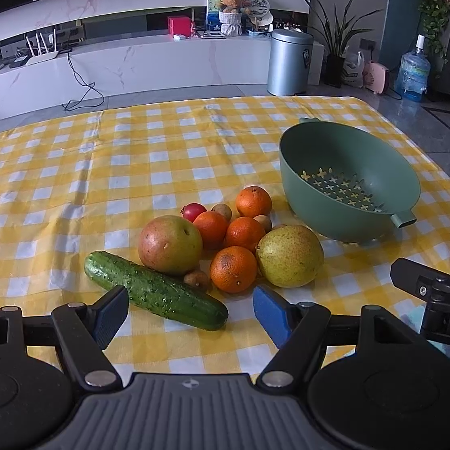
If this photo were rotated a quarter turn anticlockwise, which part would the green colander bowl at (349, 185) end up in, bottom or top?
Top.

If I'm looking into the lens and want the fruit at (290, 253) moved next to the cucumber, do I move it to my left or right?
Right.

In 'from the camera, the cucumber is on the ___ of the fruit at (290, 253)', which option is correct, left or right?
Left.

